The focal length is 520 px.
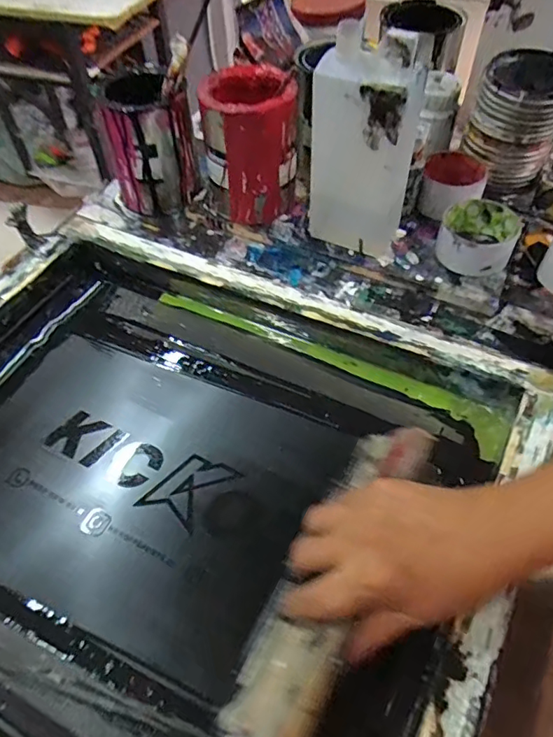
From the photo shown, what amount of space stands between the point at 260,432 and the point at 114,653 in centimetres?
20.8

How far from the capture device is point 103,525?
17.04 inches

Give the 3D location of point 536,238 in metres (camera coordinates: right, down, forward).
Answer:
(0.311, -0.156, 0.625)

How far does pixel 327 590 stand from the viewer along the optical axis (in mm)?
316

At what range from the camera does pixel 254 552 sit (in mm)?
425

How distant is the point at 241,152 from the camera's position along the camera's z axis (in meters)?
0.582

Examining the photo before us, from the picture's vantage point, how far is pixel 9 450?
1.563 feet

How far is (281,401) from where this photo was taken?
1.662ft

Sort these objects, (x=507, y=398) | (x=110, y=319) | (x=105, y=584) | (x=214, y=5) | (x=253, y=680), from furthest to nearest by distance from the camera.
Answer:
(x=214, y=5) → (x=110, y=319) → (x=507, y=398) → (x=105, y=584) → (x=253, y=680)

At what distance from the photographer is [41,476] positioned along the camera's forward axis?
1.517ft

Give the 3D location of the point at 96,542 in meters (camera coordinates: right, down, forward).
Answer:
(-0.147, 0.142, 0.425)

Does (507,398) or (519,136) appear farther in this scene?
(519,136)

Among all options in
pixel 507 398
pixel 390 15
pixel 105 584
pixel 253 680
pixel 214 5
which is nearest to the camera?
pixel 253 680

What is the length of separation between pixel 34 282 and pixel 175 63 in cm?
28.7

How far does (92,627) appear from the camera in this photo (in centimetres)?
38.5

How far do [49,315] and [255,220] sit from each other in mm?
267

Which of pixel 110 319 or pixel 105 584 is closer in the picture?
pixel 105 584

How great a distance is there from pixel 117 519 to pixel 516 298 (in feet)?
1.540

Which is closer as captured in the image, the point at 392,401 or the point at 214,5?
the point at 392,401

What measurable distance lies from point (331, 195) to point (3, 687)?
0.527 metres

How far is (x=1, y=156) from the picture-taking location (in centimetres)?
211.0

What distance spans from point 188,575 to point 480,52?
0.722 meters

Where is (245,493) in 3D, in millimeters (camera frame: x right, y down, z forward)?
(-27, 107, 449)
